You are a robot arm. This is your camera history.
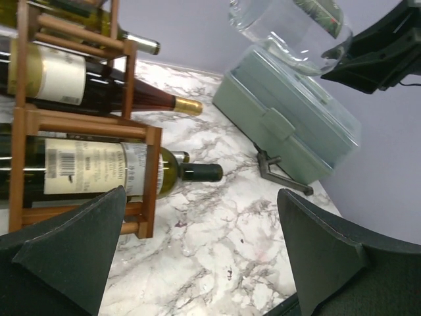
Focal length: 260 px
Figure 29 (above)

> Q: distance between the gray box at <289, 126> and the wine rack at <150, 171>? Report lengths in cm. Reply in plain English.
It's about 51.2 centimeters.
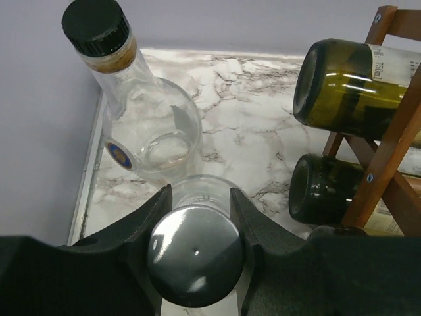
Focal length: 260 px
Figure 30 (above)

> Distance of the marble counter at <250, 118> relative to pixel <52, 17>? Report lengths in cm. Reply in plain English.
My estimate is 28.1 centimeters.
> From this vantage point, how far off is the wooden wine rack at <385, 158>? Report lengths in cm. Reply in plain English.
I'd say 18.5 centimeters.
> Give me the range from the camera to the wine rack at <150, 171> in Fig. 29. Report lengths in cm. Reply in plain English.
The wine rack at <150, 171> in Fig. 29 sits about 28.4 centimeters away.
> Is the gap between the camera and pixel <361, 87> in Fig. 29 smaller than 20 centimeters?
no
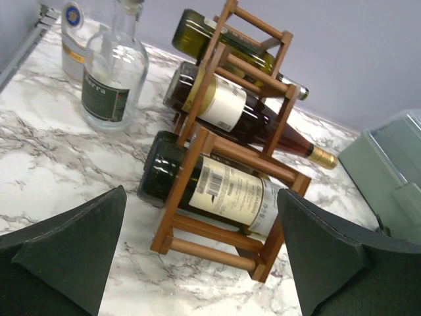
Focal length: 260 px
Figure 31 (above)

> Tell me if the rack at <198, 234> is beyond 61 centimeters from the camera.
no
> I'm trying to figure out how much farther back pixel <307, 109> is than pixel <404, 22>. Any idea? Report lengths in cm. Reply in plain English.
Depth difference is 22.6 centimeters.
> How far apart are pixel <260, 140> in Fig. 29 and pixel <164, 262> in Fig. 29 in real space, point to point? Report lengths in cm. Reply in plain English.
~47.5 centimeters
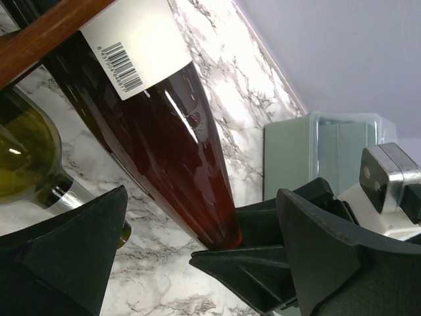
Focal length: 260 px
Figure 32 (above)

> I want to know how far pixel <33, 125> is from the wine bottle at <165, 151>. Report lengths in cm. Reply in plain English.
roughly 8.8 centimeters
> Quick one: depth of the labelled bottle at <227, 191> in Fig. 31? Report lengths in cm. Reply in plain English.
28.2 centimeters or so.
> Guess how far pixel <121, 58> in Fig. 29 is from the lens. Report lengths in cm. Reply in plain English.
Close to 70.6 centimeters.
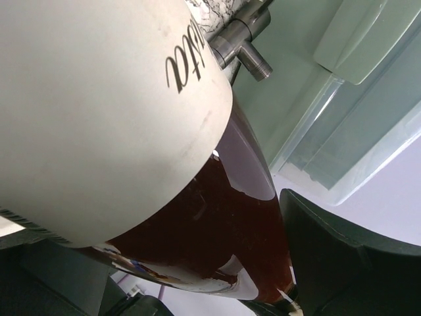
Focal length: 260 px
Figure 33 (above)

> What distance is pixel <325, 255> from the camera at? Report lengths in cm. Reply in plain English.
8.7 centimeters, roughly.
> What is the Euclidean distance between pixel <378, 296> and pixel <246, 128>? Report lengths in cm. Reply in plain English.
It's about 6.0 centimeters.
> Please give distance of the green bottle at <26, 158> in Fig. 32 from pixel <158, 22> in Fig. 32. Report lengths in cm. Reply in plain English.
It comes to 11.7 centimeters.
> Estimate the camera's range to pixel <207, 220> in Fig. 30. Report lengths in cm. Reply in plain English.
Its depth is about 9.2 centimeters.
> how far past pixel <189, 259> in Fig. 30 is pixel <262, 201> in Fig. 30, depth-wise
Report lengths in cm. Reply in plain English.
26.0 centimeters more distance.
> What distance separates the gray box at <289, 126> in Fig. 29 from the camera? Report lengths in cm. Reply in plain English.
70.0 centimeters from the camera.
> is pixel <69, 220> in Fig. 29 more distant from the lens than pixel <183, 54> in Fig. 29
no
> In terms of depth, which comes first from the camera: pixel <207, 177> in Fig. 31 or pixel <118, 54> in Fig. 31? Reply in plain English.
Looks like pixel <207, 177> in Fig. 31.
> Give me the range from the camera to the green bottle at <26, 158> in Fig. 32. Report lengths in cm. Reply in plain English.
16.0 centimeters or so.
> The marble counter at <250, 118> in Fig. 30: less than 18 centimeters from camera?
no
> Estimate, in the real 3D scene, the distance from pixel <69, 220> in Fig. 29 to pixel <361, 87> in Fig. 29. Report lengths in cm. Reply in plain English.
Looks like 42.5 centimeters.
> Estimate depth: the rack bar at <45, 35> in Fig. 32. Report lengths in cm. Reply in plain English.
I'd estimate 8.6 centimeters.
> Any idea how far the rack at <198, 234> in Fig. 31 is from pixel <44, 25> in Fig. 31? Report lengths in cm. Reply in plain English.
Just about 58.2 centimeters.
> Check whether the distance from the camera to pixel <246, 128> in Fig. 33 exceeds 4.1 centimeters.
yes
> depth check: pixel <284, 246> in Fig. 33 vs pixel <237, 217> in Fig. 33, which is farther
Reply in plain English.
Pixel <284, 246> in Fig. 33, I'd say.
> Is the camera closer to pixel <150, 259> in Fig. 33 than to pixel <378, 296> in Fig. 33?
no
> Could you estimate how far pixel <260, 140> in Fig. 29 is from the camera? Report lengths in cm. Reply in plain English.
Looks like 78.4 centimeters.
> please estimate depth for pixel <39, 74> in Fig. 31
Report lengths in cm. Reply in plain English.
Roughly 46.6 centimeters from the viewpoint.
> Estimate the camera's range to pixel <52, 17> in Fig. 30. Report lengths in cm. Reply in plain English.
I'd say 30.6 centimeters.
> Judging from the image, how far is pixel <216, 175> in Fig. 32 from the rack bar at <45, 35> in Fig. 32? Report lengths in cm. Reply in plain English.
~11.7 centimeters
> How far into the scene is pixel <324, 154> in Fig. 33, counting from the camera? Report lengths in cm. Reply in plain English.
I'd estimate 33.3 centimeters.
